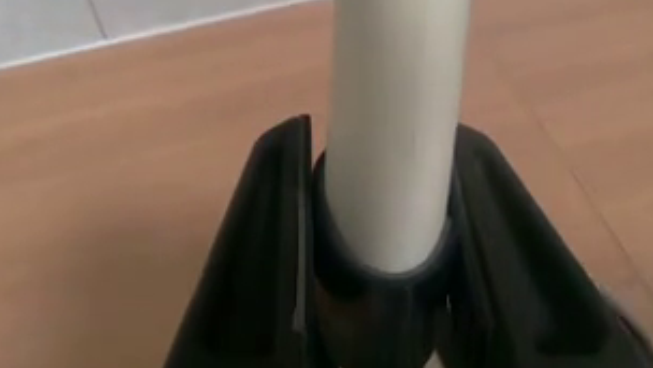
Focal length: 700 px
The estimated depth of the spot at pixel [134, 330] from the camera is 42.5 centimetres.
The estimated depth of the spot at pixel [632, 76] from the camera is 53.2 centimetres.
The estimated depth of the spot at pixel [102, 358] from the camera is 41.3 centimetres.
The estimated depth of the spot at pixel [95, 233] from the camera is 47.5 centimetres.
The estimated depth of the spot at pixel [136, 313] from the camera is 43.2 centimetres.
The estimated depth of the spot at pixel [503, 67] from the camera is 55.2 centimetres.
